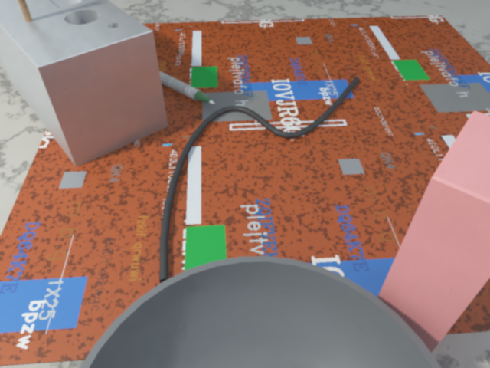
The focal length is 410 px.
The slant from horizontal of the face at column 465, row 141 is 0 deg.
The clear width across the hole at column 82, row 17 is 23 millimeters.
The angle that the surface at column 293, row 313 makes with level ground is 50 deg.
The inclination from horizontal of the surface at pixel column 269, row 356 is 30 deg.
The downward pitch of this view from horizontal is 45 deg.
